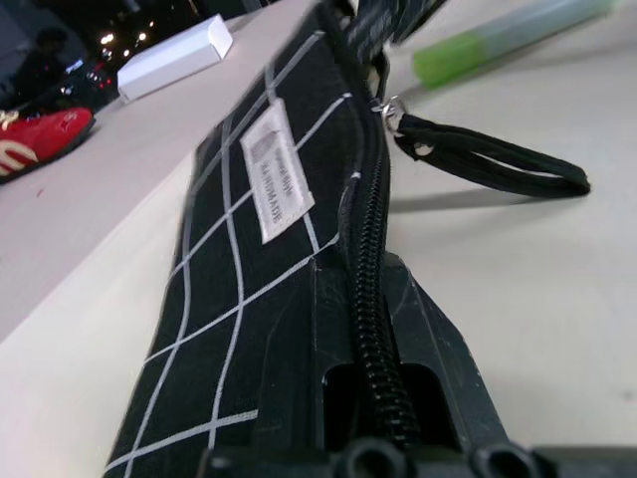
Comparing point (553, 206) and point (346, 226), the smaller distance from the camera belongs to point (346, 226).
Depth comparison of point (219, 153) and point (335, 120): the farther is point (219, 153).
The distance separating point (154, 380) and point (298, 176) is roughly 3.6in.
